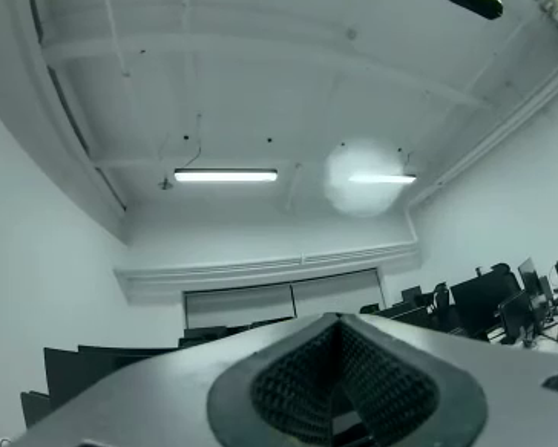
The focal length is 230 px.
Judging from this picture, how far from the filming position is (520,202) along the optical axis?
2.163 meters

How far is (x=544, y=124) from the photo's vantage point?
63.89 inches

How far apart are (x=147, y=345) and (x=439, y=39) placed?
562.9cm

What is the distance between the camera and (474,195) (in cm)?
292.6

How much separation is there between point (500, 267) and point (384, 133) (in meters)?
2.488

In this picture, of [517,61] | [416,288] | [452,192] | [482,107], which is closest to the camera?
[517,61]

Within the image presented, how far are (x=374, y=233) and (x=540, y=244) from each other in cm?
286.3

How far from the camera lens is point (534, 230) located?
6.505 ft

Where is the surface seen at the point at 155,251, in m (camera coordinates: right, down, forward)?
(-2.000, 0.469, 3.734)

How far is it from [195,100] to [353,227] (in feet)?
10.925

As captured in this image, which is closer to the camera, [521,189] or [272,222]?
[521,189]

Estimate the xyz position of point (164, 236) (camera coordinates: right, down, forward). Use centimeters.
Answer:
(-188.5, 22.9, 383.5)

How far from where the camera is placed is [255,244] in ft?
13.008

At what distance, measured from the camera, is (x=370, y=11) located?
1499mm

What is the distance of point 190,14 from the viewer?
1.558 metres

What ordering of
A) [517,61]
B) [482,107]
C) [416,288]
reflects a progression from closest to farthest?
1. [517,61]
2. [482,107]
3. [416,288]

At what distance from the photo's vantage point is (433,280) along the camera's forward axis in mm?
3956

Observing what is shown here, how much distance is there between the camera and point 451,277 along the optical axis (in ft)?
11.474

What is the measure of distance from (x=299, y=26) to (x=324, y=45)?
1.012 ft

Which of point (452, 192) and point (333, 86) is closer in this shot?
point (333, 86)

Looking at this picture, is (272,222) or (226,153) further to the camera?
(272,222)

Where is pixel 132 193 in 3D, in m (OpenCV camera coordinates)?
(-2.486, -0.454, 3.784)

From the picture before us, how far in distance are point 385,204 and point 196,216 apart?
364.5 cm
